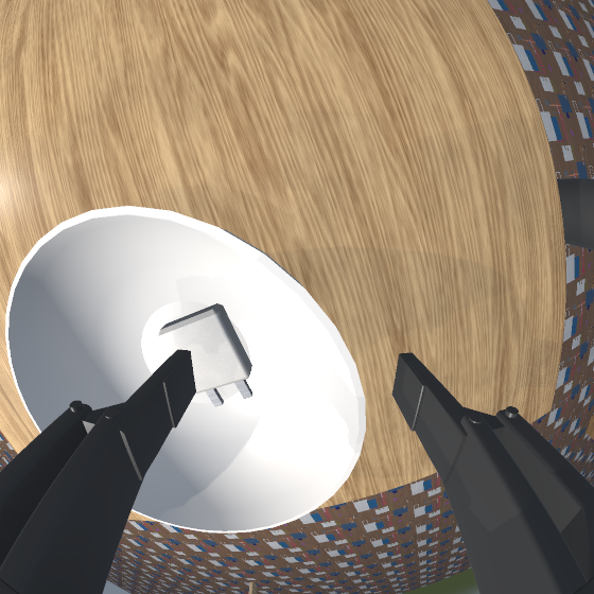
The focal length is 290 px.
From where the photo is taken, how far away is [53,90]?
0.400 feet

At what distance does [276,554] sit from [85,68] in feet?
8.111

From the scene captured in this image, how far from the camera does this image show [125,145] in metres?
0.142

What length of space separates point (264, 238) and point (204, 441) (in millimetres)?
150

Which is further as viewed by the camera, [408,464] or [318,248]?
[408,464]

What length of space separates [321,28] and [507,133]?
0.472 ft

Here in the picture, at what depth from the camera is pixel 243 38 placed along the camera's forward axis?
0.410 ft

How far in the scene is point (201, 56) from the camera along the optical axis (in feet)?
0.418

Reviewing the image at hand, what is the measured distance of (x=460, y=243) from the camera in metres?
0.165

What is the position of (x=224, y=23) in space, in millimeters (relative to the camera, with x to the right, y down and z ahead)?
(-46, -173, 120)

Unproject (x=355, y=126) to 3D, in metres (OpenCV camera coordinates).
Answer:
(0.034, -0.099, 0.145)

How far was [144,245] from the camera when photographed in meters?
0.130

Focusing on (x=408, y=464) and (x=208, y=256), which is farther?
(x=408, y=464)

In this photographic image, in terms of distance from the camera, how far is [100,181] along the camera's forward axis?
148mm

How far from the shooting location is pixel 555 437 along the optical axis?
128.5 centimetres

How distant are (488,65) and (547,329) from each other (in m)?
0.222

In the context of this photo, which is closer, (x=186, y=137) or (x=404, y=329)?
(x=186, y=137)
